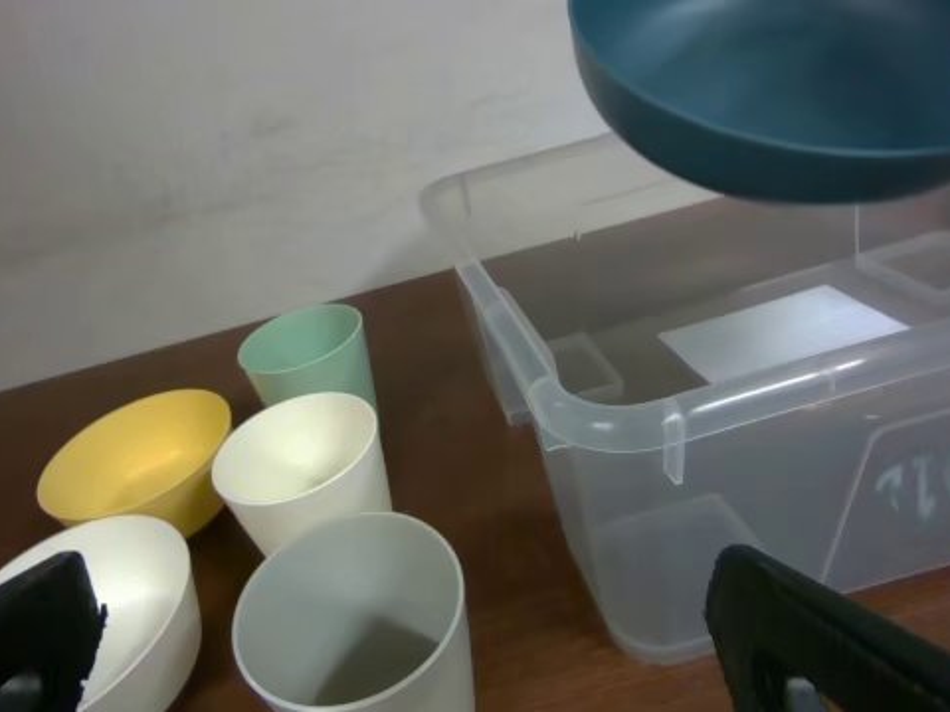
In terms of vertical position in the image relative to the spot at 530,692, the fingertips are further up.
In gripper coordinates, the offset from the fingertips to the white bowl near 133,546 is 5.5in left, 6.2in down and 7.1in forward.
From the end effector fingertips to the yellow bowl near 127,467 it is 15.2in.
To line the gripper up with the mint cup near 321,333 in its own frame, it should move 2.2in left and 3.5in down.
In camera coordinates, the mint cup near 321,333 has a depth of 15.7in.
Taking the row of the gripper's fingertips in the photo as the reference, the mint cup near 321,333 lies above it.
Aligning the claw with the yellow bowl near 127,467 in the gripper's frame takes 7.5in left and 7.2in down.
